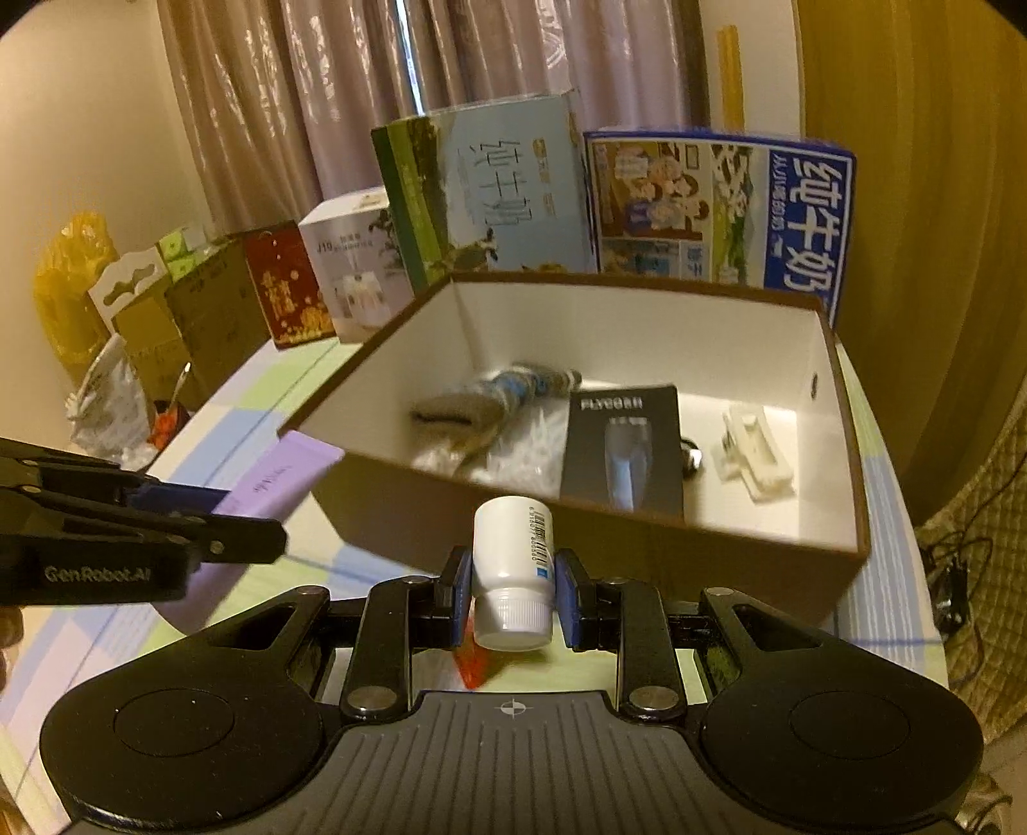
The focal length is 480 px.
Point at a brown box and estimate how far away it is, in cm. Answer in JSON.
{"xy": [718, 343], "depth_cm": 37.9}
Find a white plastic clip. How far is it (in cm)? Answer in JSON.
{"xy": [746, 453], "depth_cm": 33.0}
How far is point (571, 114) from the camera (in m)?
0.368
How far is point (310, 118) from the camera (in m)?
1.184
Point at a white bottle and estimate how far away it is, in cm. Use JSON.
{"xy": [515, 584], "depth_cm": 12.7}
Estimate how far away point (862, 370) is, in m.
0.565
